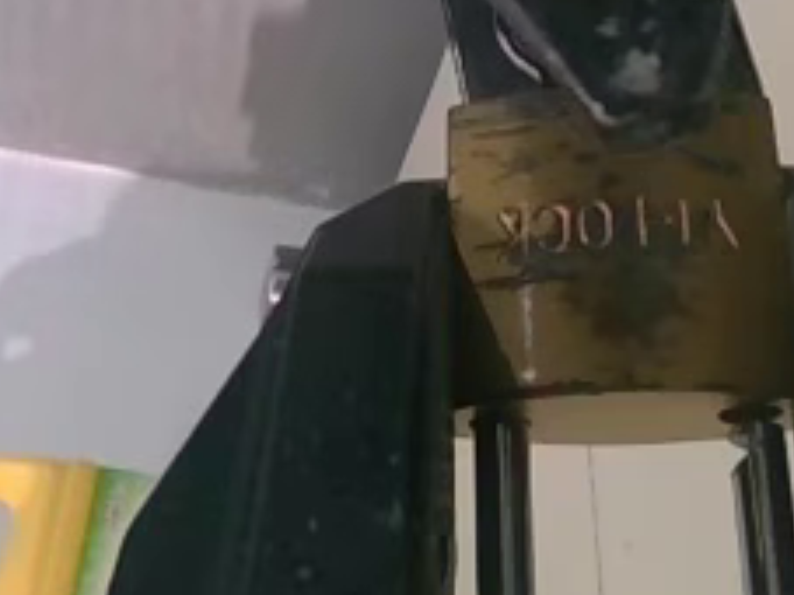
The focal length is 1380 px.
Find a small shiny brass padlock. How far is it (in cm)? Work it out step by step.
Pixel: (624, 264)
Edges: (469, 271), (787, 260)
Span in the image = sqrt((787 - 469)**2 + (271 - 260)**2) = 318 px
Actual span ~ 2.0 cm
Distance from the camera = focal length * actual span / span in the image = 1380 * 2.0 / 318 = 8.7 cm
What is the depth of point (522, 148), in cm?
9.1
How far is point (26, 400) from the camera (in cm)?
70.6
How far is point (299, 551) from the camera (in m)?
0.062
